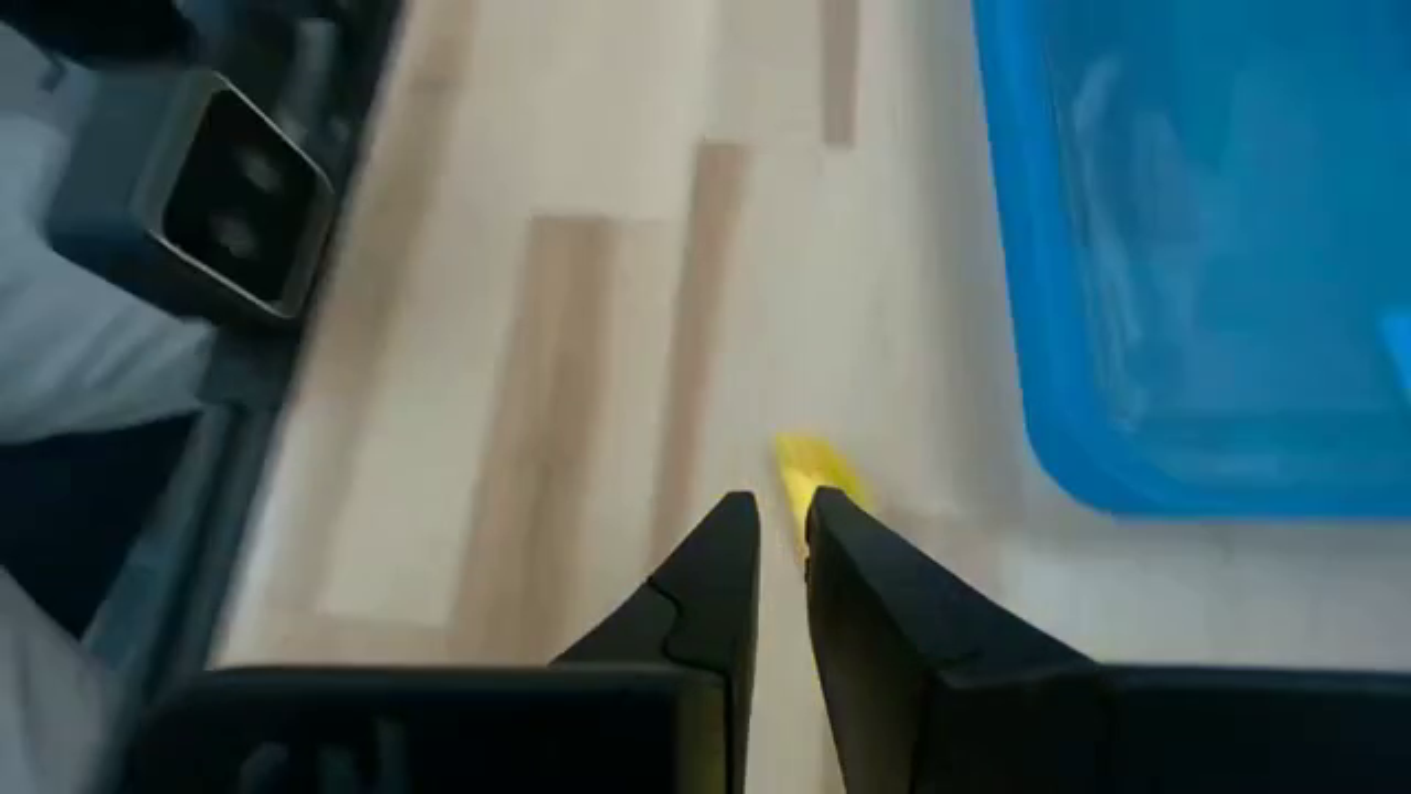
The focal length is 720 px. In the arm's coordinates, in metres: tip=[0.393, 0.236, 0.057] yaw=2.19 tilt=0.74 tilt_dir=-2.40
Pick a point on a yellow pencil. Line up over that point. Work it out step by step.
Yellow pencil: pixel (812, 466)
Going straight down, the gripper lands at: (783, 574)
Offset right in the image ≈ 0.007 m
Offset up in the image ≈ 0.024 m
Image right, in the arm's axes = (cos(yaw), sin(yaw)) = (cos(2.19), sin(2.19)) = (-0.580, 0.814)
Image up, in the arm's axes = (-sin(yaw), cos(yaw)) = (-0.814, -0.580)
Move = offset right · image right + offset up · image up = 0.007 · (-0.580, 0.814) + 0.024 · (-0.814, -0.580) = (-0.024, -0.008) m
Target = tip + move = (0.393, 0.236) + (-0.024, -0.008) = (0.369, 0.228) m
Distance to move = √((-0.024)² + (-0.008)²) = 0.025 m
Lined up to begin with (within 0.02 m)? 0.025 ≥ 0.02, so no
